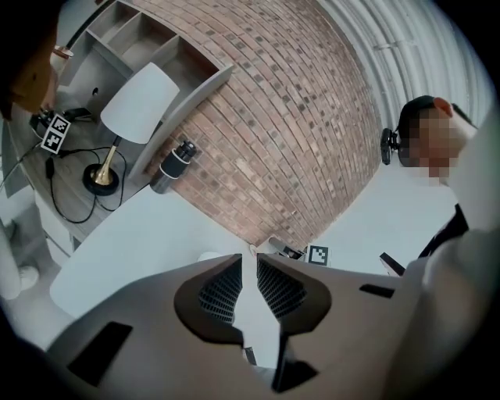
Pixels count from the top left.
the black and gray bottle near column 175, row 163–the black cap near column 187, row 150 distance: 6.8 cm
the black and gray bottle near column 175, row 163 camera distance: 40.2 cm
